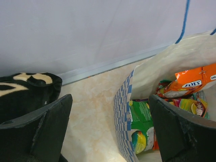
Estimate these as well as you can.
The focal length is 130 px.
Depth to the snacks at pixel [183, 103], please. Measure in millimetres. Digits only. 308
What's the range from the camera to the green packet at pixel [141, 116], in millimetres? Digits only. 302
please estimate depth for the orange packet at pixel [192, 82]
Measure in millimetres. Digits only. 269
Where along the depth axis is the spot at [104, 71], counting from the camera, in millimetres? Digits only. 489
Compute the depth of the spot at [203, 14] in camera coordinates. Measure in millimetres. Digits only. 456
